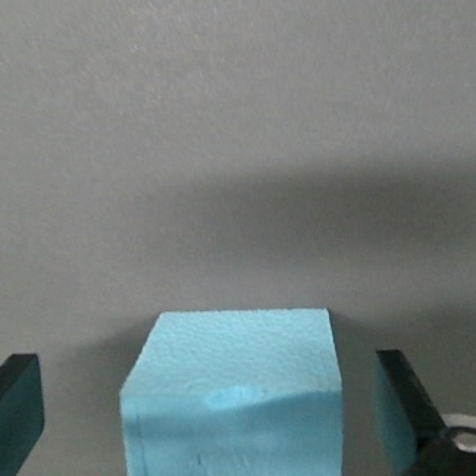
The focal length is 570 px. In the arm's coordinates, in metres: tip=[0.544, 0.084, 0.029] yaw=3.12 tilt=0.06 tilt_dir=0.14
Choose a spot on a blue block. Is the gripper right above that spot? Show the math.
Blue block: pixel (234, 404)
Where the gripper would land: (209, 389)
Offset right in the picture ~ 0.010 m
Offset up in the picture ~ 0.010 m (measured in the arm's xy plane; from this camera angle, the point appears below the landing spot)
Picture right, in the arm's axes = (cos(yaw), sin(yaw)) = (cos(3.12), sin(3.12)) = (-1.000, 0.022)
Picture up, in the arm's axes = (-sin(yaw), cos(yaw)) = (-0.022, -1.000)
Move = offset right * picture right + offset up * picture up = 0.010 * (-1.000, 0.022) + 0.010 * (-0.022, -1.000) = (-0.010, -0.010) m
New position = tip + move = (0.544, 0.084) + (-0.010, -0.010) = (0.534, 0.074) m
Length of the move = sqrt((-0.010)**2 + (-0.010)**2) = 0.014 m
Lined up (within 0.02 m)? 0.014 < 0.02, so yes
